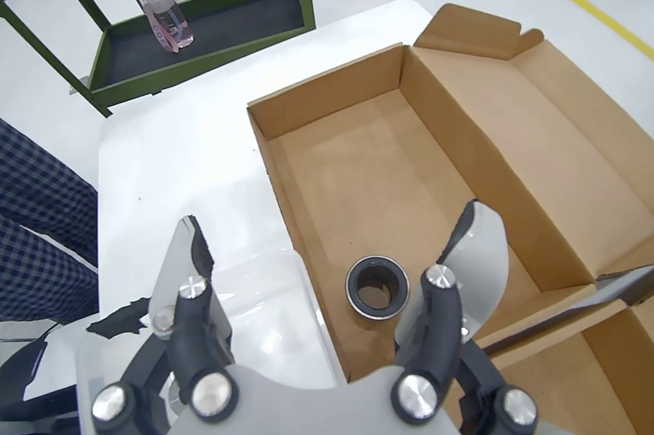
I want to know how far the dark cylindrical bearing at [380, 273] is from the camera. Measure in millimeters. 234 mm
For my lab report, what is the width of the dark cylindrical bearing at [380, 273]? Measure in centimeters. 5 cm
